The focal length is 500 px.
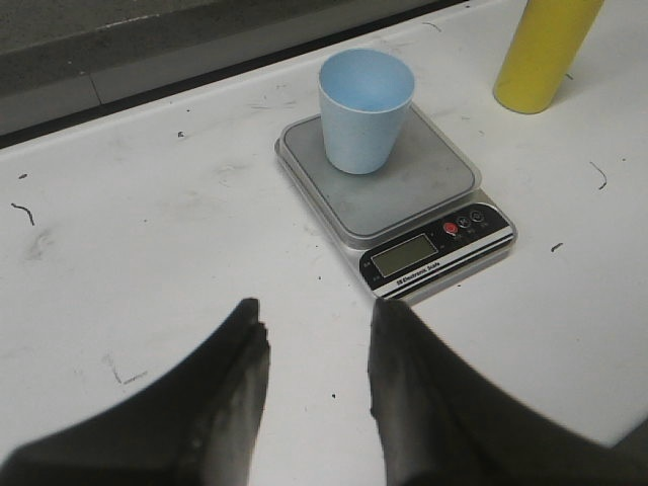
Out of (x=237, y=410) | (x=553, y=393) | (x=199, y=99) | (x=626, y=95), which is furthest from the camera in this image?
(x=626, y=95)

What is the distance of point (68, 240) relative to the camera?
42.6 centimetres

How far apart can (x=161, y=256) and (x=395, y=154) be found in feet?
0.736

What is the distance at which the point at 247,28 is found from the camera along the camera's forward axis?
0.528 metres

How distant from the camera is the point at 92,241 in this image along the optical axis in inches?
16.81

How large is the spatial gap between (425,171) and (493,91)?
0.186 metres

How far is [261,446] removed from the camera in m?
0.336

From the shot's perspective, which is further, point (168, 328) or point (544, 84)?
point (544, 84)

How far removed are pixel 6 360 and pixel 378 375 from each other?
353 mm

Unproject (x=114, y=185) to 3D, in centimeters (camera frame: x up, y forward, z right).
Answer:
(3.2, 46.4, -19.5)

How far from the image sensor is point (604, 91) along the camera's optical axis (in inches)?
22.73

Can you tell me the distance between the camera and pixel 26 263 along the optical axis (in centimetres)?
41.1

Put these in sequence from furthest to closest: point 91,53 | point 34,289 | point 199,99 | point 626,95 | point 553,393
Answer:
point 626,95, point 199,99, point 91,53, point 34,289, point 553,393

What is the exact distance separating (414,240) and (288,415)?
170mm

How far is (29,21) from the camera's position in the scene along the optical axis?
44.4 cm

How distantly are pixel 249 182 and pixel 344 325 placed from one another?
169 millimetres

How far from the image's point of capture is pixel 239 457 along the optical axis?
92 mm

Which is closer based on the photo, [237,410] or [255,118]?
[237,410]

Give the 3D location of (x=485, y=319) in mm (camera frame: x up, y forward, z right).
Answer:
(-79, 400, 129)

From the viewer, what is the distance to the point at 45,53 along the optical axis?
434mm

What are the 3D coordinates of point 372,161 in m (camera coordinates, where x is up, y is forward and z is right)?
(0.050, 0.418, 0.040)

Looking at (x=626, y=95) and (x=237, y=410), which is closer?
(x=237, y=410)

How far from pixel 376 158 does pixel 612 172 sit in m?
0.259
